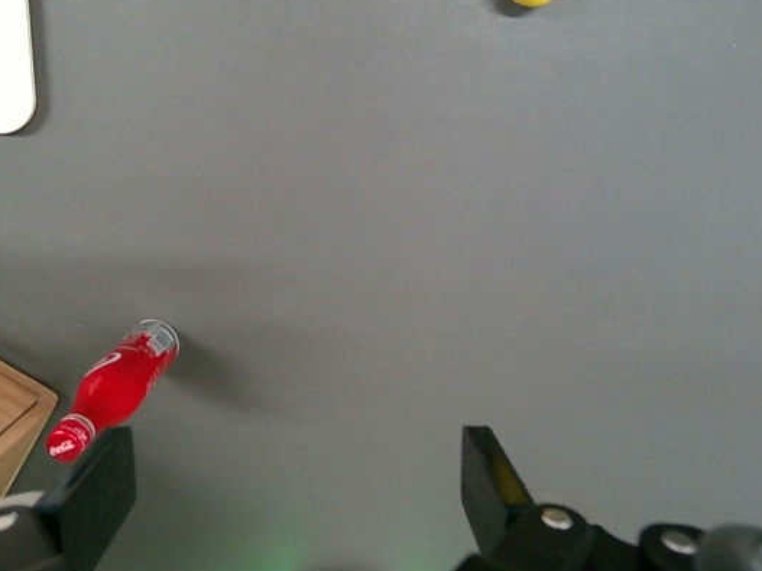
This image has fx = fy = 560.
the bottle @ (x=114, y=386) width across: 5.1 centimetres
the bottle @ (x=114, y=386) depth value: 45.9 centimetres
